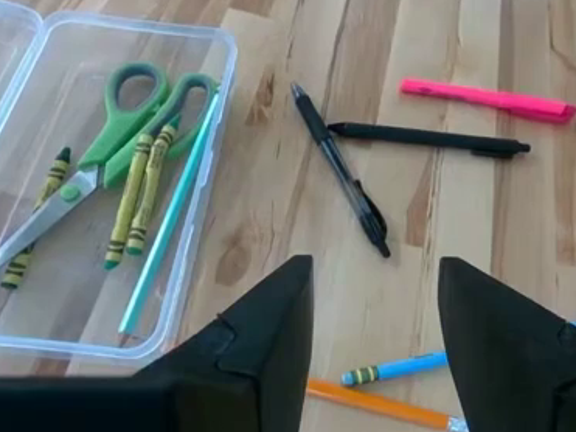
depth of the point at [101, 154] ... 31.5 cm
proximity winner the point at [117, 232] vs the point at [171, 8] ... the point at [117, 232]
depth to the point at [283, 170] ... 33.1 cm
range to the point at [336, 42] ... 38.4 cm
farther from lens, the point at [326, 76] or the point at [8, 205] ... the point at [326, 76]
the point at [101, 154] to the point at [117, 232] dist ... 5.6 cm
